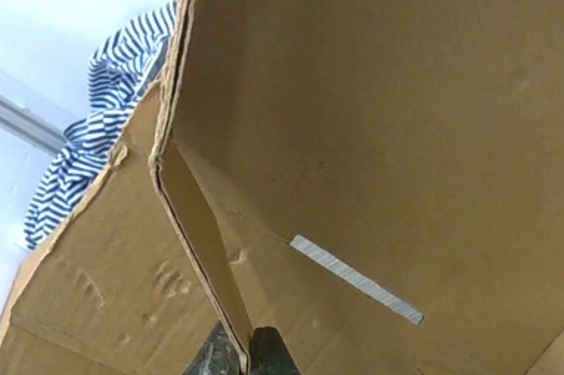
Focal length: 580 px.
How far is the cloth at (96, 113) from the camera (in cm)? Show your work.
Actual span ≈ 33.1 cm
Edges: (25, 238), (156, 10)
Span in the image = √((156 - 25)² + (238 - 10)²) = 263 px
Depth = focal length · actual span / span in the image = 580 · 33.1 / 263 = 73.0 cm
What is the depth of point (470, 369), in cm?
22.4
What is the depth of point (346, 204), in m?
0.18
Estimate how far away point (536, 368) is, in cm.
22.6
